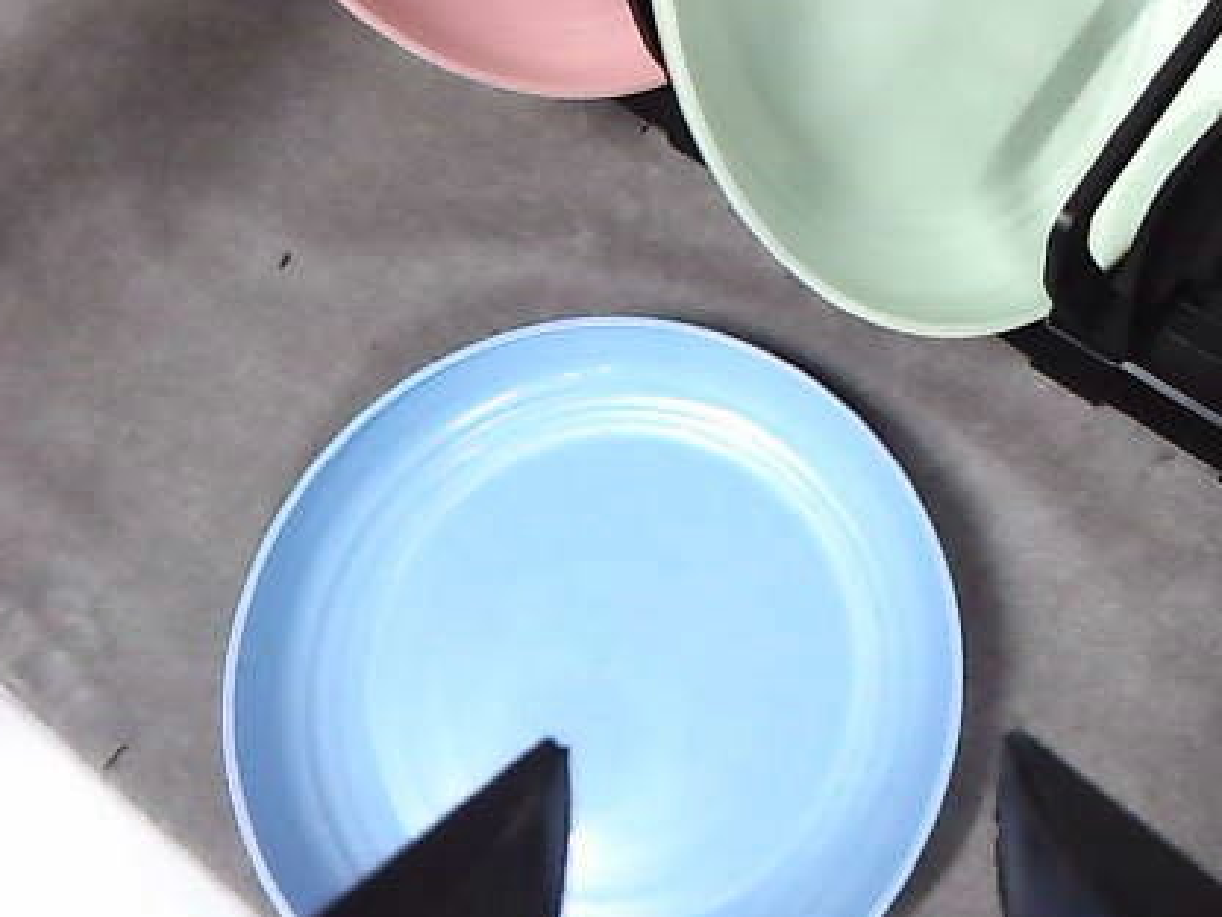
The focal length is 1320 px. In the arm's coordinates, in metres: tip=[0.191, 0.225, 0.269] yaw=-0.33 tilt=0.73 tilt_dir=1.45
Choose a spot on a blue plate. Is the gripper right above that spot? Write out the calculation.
Blue plate: at (591, 677)
Spot straight below the gripper: (934, 879)
Error right in the picture ≈ -0.093 m
Error up in the picture ≈ 0.053 m
Picture right, in the arm's axes = (cos(yaw), sin(yaw)) = (cos(-0.33), sin(-0.33)) = (0.946, -0.324)
Picture up, in the arm's axes = (-sin(yaw), cos(yaw)) = (0.324, 0.946)
Move = error right × picture right + error up × picture up = -0.093 × (0.946, -0.324) + 0.053 × (0.324, 0.946) = (-0.071, 0.080) m
Target = tip + move = (0.191, 0.225) + (-0.071, 0.080) = (0.120, 0.305) m
Length of the move = √((-0.071)² + 0.080²) = 0.107 m
Lined up (within 0.02 m)? 0.107 ≥ 0.02, so no
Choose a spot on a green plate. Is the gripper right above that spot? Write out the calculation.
Green plate: at (959, 1)
Spot straight below the gripper: (934, 879)
Error right in the picture ≈ 0.017 m
Error up in the picture ≈ 0.222 m
Picture right, in the arm's axes = (cos(yaw), sin(yaw)) = (cos(-0.33), sin(-0.33)) = (0.946, -0.324)
Picture up, in the arm's axes = (-sin(yaw), cos(yaw)) = (0.324, 0.946)
Move = error right × picture right + error up × picture up = 0.017 × (0.946, -0.324) + 0.222 × (0.324, 0.946) = (0.088, 0.205) m
Target = tip + move = (0.191, 0.225) + (0.088, 0.205) = (0.279, 0.430) m
Length of the move = √(0.088² + 0.205²) = 0.223 m
Lined up (within 0.02 m)? 0.223 ≥ 0.02, so no
